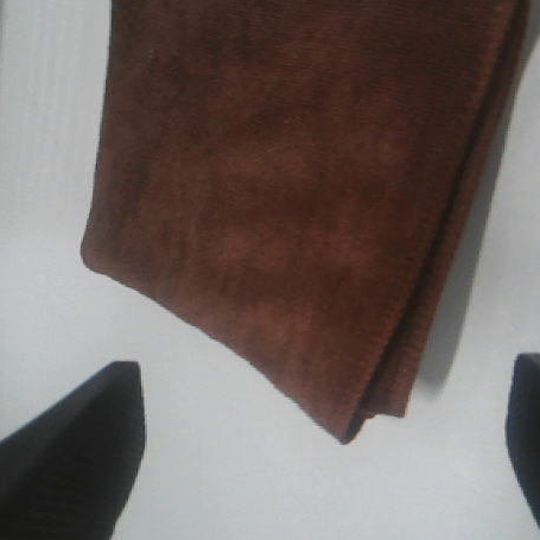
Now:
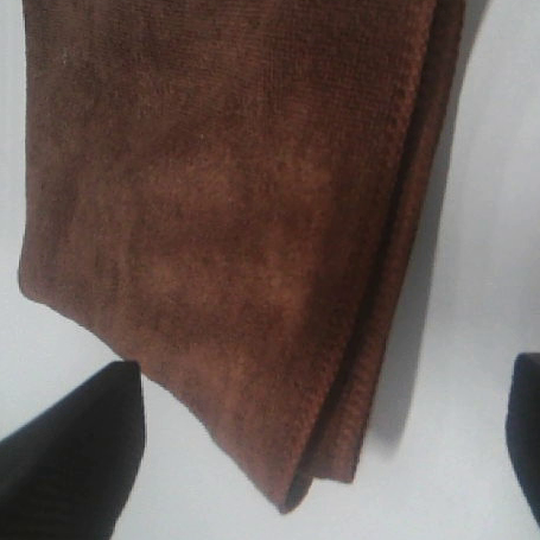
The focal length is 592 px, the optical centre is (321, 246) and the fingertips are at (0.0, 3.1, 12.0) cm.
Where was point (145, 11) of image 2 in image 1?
[240, 15]
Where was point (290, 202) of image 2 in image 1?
[365, 177]
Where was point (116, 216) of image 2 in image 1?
[189, 193]
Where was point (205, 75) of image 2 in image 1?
[293, 70]
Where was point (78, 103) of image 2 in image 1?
[161, 93]
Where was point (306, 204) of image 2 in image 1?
[381, 178]
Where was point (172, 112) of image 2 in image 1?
[256, 102]
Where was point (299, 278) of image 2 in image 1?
[369, 241]
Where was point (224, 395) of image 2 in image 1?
[290, 345]
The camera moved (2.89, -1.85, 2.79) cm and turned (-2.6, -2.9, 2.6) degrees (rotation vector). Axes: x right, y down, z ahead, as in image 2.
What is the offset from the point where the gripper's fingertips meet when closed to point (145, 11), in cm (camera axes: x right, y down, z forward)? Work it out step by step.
Same point in image 1: (240, 15)
Lens distortion: small
With the camera's turn undone = (240, 15) rotated by (2.6, 2.9, -2.6) degrees = (258, -12)
Shift in x = 258 - 145 = 113 px
Pixels from centre = 258 - 321 = -63 px
Depth = (focal length × move right - pixels from centre × move ahead) / shift = (592 × 2.89 - (-63) × 2.79) / 113 = (1710.88 - (-175.77)) / 113 = 1886.65 / 113 = 16.7 cm
Right of the camera = (x - centre x) × depth / focal length = (145 - 321) × 16.7 / 592 = -5.0 cm
Down from the camera = (y - centre y) × depth / focal length = (11 - 246) × 16.7 / 592 = -6.6 cm
Offset = (right, down, depth) - fingertips = (-5.0, -6.6, 16.7) - (0.0, 3.1, 12.0) = (-5.0, -9.7, 4.7) cm
Would closing now pinch that exact spot? no
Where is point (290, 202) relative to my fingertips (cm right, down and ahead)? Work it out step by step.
Same point in image 1: (365, 177)
Lens distortion: small
With the camera's turn undone = (365, 177) rotated by (2.6, 2.9, -2.6) degrees = (392, 147)
Shift in x = 392 - 290 = 102 px
Pixels from centre = 392 - 321 = 71 px
Depth = (focal length × move right - pixels from centre × move ahead) / shift = (592 × 2.89 - 71 × 2.79) / 102 = (1710.88 - 198.09) / 102 = 1512.79 / 102 = 14.8 cm
Right of the camera = (x - centre x) × depth / focal length = (290 - 321) × 14.8 / 592 = -0.8 cm
Down from the camera = (y - centre y) × depth / focal length = (202 - 246) × 14.8 / 592 = -1.1 cm
Offset = (right, down, depth) - fingertips = (-0.8, -1.1, 14.8) - (0.0, 3.1, 12.0) = (-0.8, -4.2, 2.8) cm
Would closing now pinch that exact spot? no
